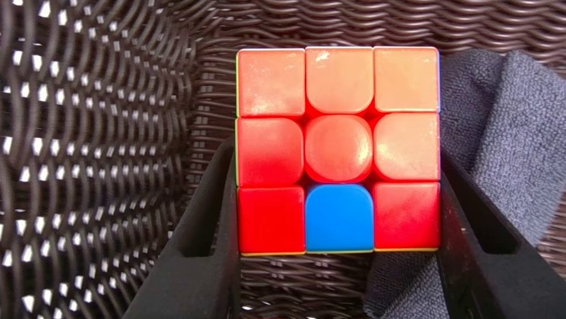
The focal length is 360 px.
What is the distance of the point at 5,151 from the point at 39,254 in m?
0.033

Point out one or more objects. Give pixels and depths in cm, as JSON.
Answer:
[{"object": "glossy puzzle cube", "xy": [337, 148], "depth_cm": 10.4}, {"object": "grey terry cloth", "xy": [509, 139], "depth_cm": 13.0}]

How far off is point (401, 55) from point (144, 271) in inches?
5.35

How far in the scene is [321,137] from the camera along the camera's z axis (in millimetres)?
104

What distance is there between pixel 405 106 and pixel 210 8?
0.356 ft

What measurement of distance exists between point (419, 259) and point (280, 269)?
6.8cm

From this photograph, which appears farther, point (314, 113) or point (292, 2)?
point (292, 2)

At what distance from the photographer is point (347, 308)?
169mm

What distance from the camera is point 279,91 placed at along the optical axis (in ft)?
0.347

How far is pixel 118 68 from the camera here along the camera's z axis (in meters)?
0.137

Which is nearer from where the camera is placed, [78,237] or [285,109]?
[285,109]

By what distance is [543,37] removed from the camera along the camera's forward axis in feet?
0.498

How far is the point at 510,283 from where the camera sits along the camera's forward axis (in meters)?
0.075

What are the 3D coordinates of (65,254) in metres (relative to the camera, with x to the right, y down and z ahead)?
(-0.071, 0.031, 0.122)

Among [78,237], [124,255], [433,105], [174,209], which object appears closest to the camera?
[433,105]

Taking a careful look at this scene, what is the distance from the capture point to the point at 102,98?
0.131 metres

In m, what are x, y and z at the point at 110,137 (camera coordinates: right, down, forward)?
(-0.064, -0.008, 0.137)

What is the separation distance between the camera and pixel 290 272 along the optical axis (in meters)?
0.177
